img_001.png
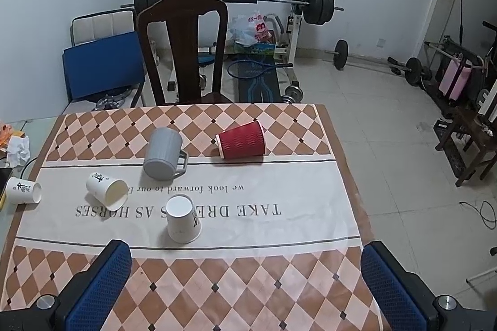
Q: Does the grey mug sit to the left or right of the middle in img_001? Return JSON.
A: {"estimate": "left"}
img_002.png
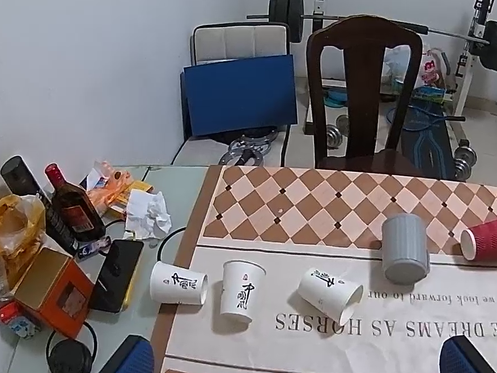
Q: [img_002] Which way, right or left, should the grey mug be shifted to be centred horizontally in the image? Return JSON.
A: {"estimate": "left"}
